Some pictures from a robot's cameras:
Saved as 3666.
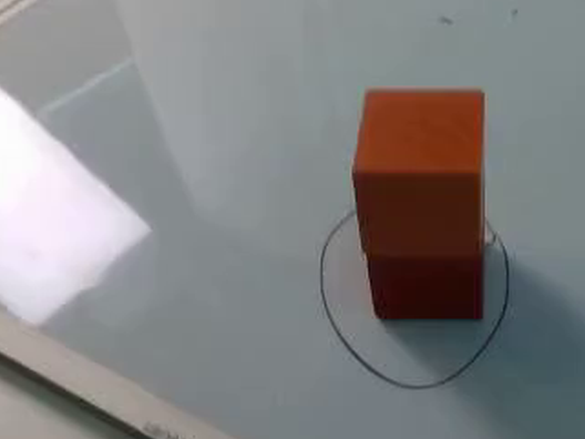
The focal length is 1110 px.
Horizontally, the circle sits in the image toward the right.
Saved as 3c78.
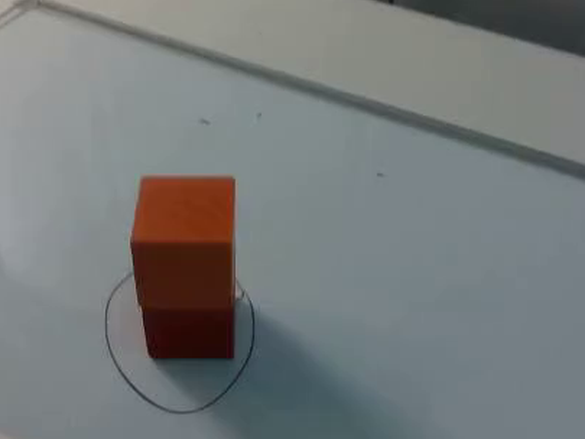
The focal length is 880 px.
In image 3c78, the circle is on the left.
